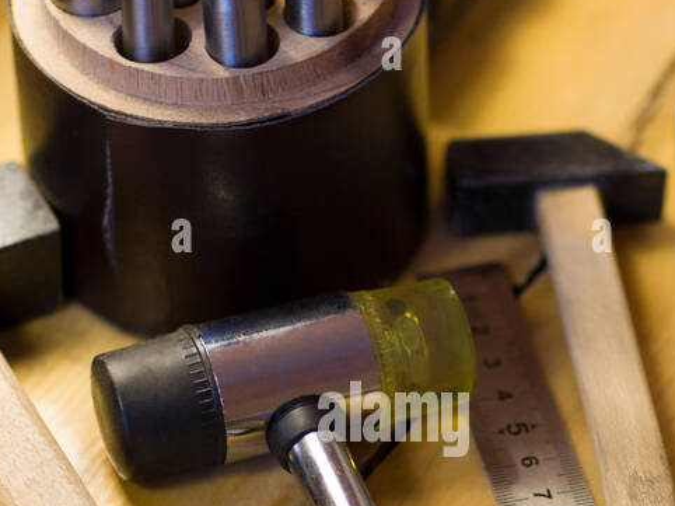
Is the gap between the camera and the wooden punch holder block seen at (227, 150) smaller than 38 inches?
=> yes
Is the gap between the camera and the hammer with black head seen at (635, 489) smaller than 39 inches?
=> yes
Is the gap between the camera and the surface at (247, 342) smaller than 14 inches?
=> no
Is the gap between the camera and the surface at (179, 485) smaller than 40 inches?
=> yes
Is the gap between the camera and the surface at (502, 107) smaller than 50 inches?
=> yes
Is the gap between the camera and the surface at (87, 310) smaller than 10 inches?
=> no
